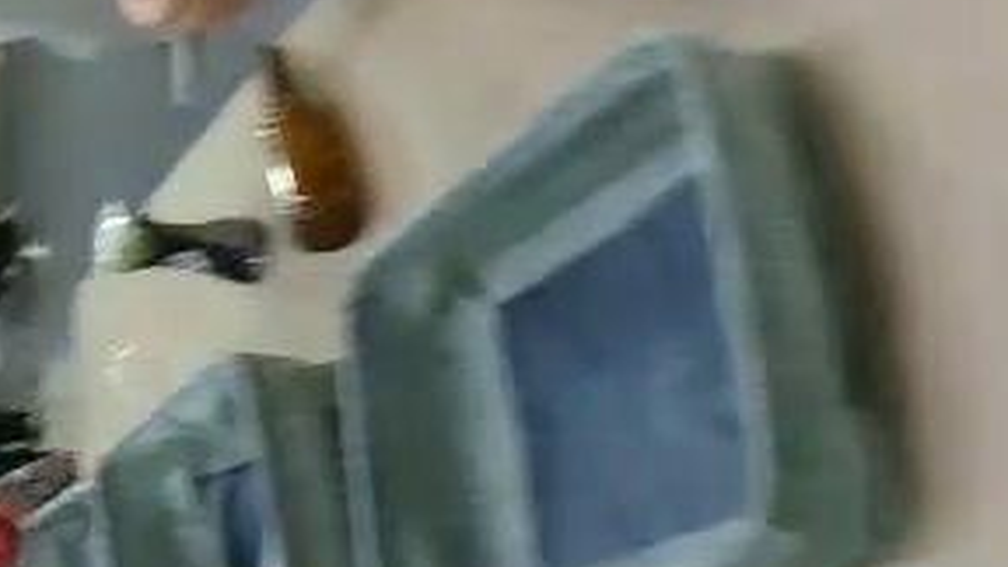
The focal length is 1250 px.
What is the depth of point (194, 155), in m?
1.188
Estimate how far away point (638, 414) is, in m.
0.595
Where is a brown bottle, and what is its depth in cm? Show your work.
Position in the image: (313, 176)
Opposite edges: (263, 162), (346, 134)
Size in the image = √((346 − 263)² + (162 − 134)²) = 88 px
Real size ≈ 6.4 cm
Distance = focal length × real size ÷ size in the image = 1250 × 6.4 ÷ 88 = 90.9 cm
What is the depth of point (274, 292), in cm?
100.0
